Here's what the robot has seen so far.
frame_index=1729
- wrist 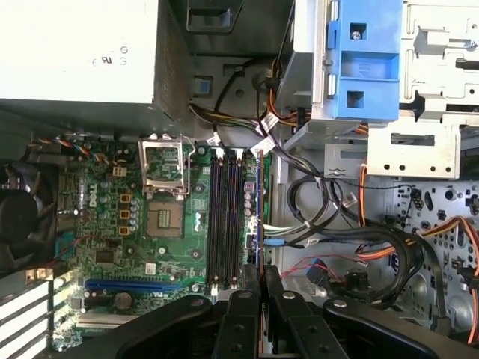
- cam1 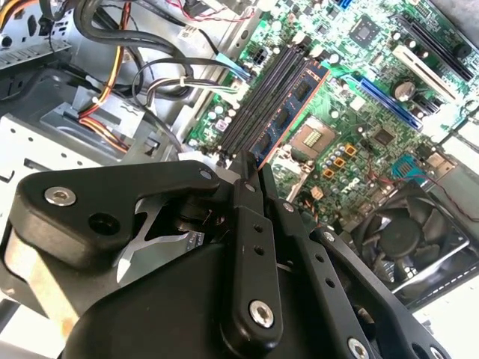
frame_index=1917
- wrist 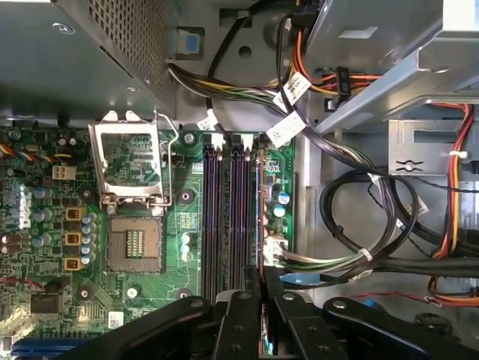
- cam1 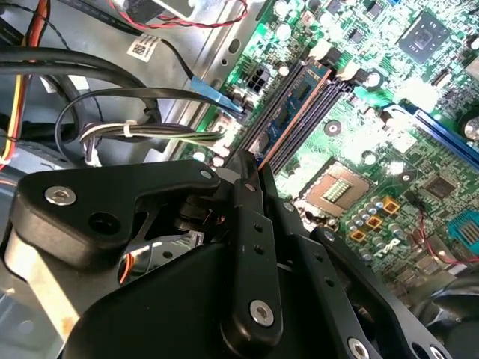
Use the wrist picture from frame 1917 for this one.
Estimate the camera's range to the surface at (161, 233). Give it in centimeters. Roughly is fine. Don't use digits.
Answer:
Twenty-two centimetres.
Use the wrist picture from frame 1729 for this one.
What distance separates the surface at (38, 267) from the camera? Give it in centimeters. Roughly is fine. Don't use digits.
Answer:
Thirty-one centimetres.
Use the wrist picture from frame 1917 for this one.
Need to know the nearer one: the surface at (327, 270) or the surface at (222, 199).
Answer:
The surface at (327, 270).
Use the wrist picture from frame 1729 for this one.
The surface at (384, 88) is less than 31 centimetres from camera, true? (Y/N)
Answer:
Y.
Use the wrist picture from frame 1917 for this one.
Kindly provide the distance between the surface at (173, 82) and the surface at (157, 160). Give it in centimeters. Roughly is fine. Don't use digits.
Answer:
Six centimetres.
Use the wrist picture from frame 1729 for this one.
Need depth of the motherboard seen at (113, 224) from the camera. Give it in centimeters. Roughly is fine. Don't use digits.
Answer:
Thirty-four centimetres.
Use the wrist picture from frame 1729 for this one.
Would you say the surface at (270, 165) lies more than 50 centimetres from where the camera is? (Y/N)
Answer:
N.
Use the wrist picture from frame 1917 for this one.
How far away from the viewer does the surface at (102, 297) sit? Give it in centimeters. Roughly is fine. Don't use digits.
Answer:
Twenty-two centimetres.
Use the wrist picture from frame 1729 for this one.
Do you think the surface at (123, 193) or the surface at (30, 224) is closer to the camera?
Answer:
The surface at (30, 224).
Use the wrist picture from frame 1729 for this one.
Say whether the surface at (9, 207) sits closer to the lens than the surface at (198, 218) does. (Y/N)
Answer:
Y.
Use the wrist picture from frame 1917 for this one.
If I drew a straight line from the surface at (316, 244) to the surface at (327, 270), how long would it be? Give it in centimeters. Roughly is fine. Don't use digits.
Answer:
Six centimetres.
